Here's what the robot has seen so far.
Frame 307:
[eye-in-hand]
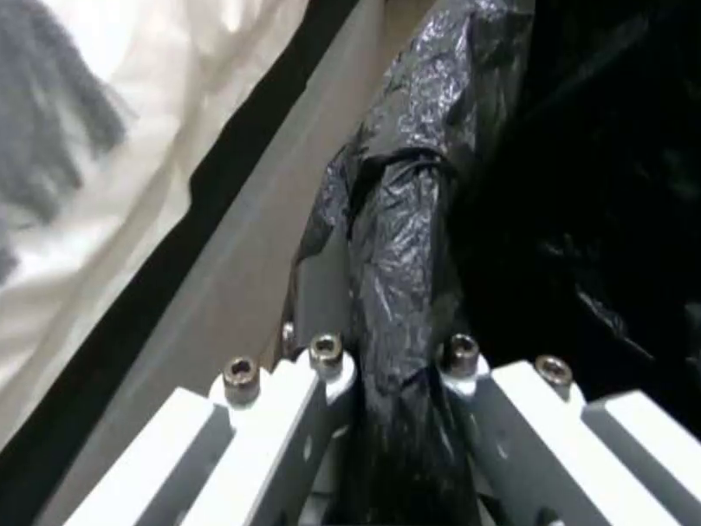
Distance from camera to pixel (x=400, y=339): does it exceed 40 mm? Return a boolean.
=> true
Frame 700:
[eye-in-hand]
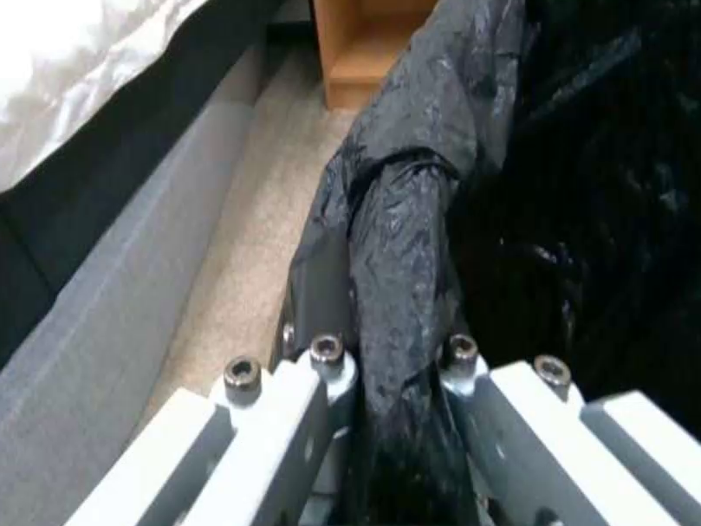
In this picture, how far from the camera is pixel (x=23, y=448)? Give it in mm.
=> 424 mm
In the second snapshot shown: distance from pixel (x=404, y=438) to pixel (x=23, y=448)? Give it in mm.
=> 504 mm
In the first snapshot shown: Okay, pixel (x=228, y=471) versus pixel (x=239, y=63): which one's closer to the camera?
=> pixel (x=228, y=471)
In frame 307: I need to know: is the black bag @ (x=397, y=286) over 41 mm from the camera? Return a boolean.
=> true
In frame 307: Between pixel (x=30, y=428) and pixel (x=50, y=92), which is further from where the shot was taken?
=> pixel (x=30, y=428)
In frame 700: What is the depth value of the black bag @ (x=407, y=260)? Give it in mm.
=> 103 mm
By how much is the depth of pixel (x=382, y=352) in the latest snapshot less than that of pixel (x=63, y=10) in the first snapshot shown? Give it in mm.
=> 178 mm
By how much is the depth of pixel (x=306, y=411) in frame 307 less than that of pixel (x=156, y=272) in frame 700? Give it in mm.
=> 534 mm
